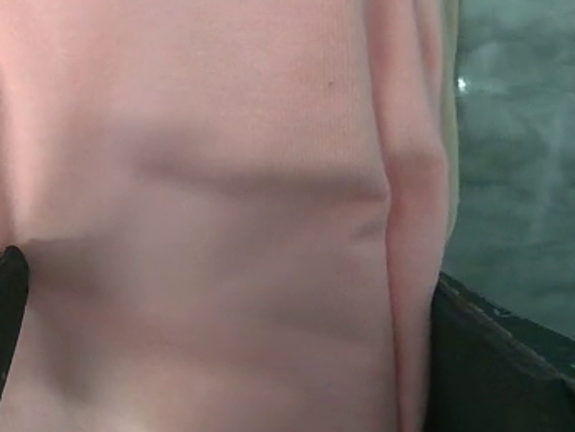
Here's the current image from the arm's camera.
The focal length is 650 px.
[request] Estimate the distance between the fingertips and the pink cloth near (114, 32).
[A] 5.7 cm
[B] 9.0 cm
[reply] [A] 5.7 cm
